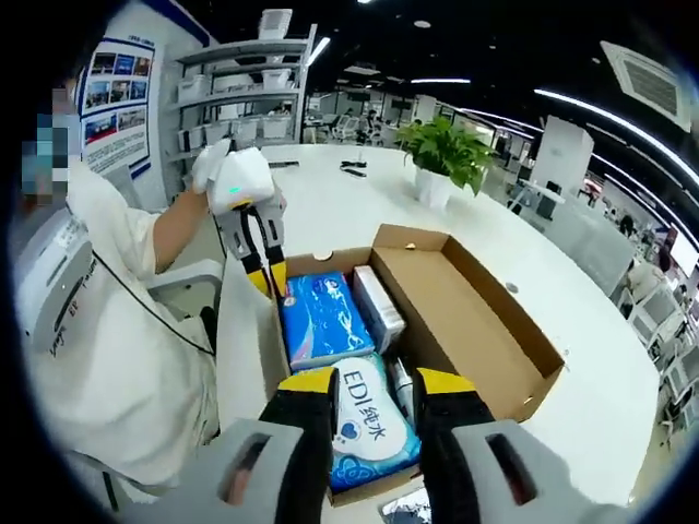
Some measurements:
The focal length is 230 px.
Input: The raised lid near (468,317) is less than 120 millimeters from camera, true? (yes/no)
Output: No.
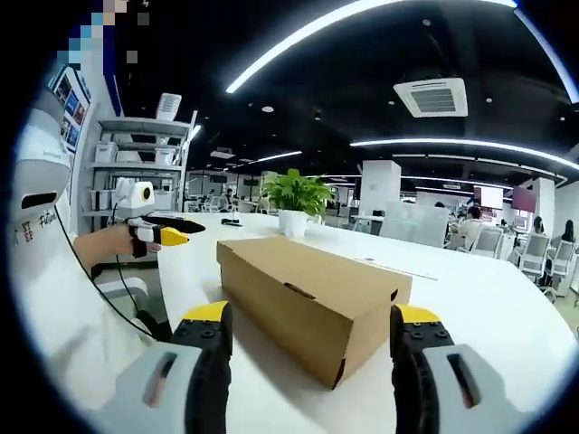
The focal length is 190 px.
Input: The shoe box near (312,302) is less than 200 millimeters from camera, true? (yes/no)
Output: Yes.
